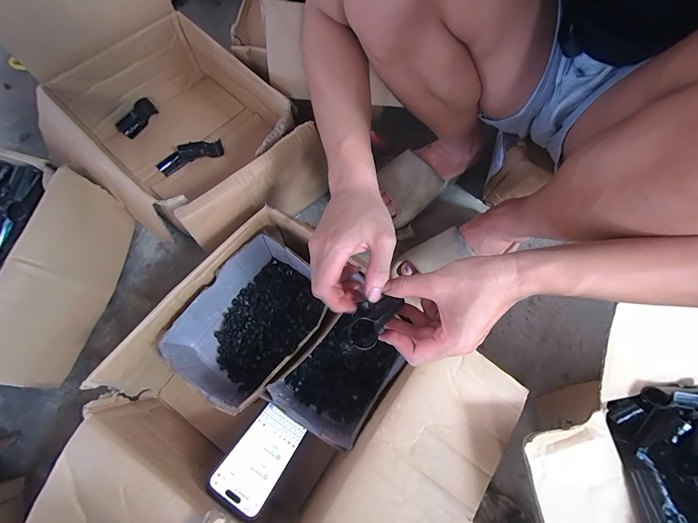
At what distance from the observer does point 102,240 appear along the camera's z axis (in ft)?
1.687

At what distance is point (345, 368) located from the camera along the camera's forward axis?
46.2 centimetres

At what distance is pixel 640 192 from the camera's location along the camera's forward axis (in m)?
0.236

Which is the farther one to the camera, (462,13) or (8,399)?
(8,399)

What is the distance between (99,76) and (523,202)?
2.462 feet

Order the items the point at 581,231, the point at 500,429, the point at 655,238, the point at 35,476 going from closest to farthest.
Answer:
the point at 655,238
the point at 581,231
the point at 500,429
the point at 35,476

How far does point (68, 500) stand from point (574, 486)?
536 millimetres

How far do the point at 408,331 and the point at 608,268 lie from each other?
177mm

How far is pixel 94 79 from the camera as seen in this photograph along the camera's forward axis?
55.3 cm

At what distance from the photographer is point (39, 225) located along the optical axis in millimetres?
435

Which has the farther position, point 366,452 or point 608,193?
point 366,452

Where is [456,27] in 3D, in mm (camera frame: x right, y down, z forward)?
(96, -211, 276)

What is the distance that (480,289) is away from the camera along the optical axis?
26.7cm

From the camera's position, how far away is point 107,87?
0.575 metres

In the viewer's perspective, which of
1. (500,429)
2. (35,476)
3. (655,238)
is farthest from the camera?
(35,476)

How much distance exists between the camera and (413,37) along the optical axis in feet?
0.913

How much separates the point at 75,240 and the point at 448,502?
625 mm

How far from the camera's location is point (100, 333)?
498 millimetres

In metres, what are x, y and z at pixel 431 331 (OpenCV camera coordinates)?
(0.082, 0.070, 0.304)

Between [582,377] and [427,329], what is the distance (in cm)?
38.0

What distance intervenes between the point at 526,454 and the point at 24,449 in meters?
0.657

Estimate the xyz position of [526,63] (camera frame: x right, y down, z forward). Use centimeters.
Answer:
(19.5, -21.7, 33.6)

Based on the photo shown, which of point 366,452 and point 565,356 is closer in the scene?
point 366,452
